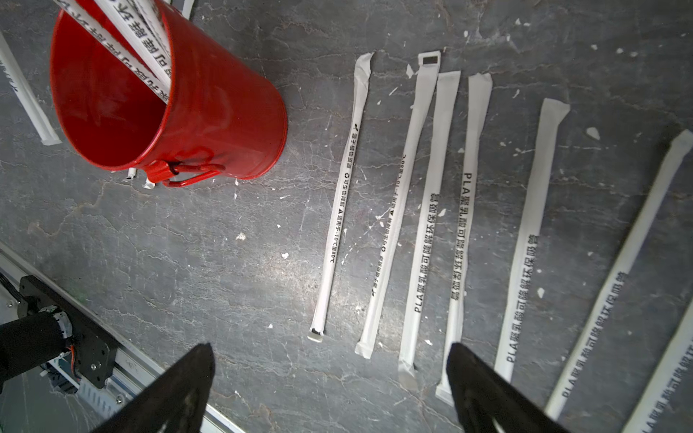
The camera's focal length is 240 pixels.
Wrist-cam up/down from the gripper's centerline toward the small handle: up
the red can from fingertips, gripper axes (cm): left 7.3 / up 6.5 / forward 9.3
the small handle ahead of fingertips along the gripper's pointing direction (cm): 9.7
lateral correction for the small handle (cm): left 8.5
